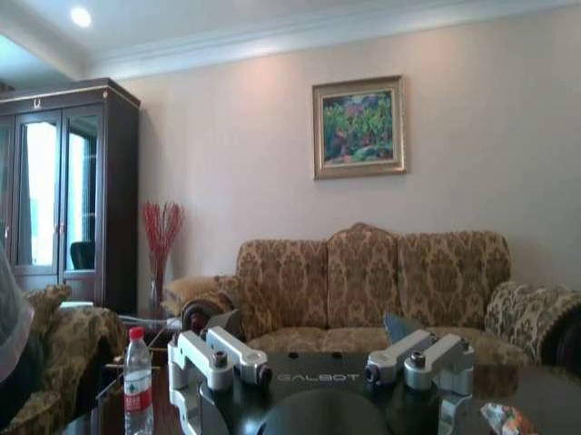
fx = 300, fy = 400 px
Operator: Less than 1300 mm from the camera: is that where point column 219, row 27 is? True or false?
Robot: false
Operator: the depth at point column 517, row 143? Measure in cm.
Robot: 237.8 cm
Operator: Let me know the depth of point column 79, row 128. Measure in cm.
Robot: 264.1 cm
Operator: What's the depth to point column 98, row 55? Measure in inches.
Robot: 122.1 in
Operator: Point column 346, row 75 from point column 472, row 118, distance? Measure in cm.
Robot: 109.8 cm
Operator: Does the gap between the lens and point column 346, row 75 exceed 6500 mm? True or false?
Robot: false
